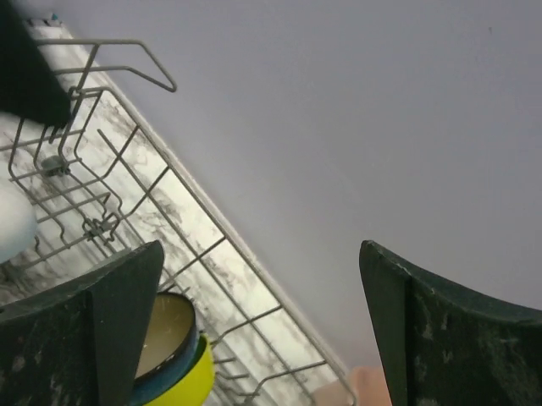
Seen from the camera, the teal-rimmed bowl at column 167, row 338 lies at a depth of 34.0 cm.
The depth of point column 259, row 140 is 56.3 cm.
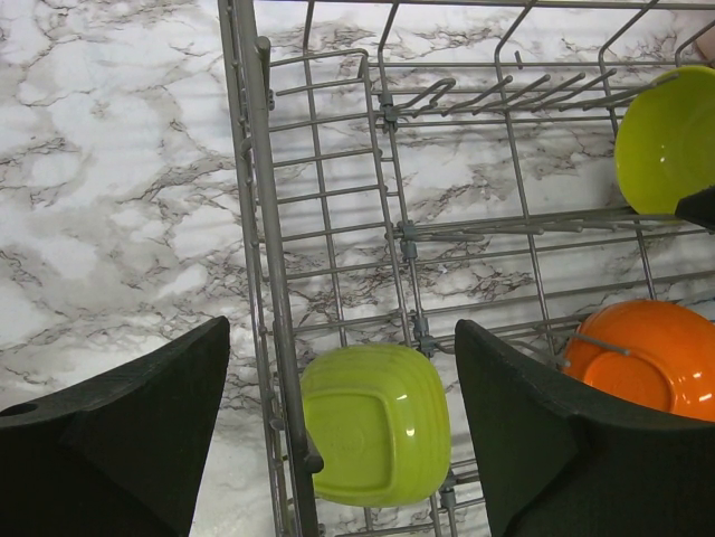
Seen from the camera, the lime green bowl at column 374, row 422 lies at a depth of 24.3 cm.
The depth of point column 322, row 258 is 37.0 cm.
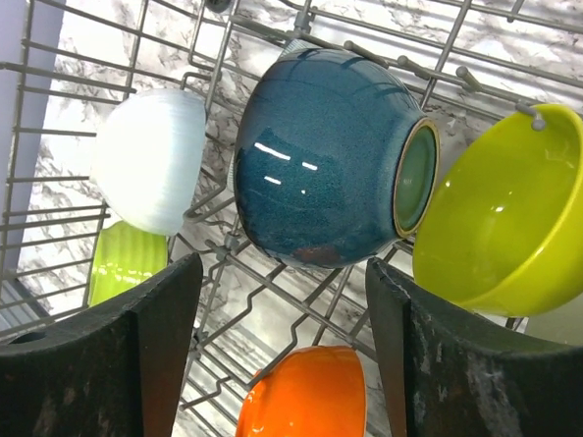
Seen from the camera, the yellow-green bowl at column 504, row 214 lies at a depth of 22.7 cm.
The depth of the dark teal bowl at column 323, row 160 is 16.7 cm.
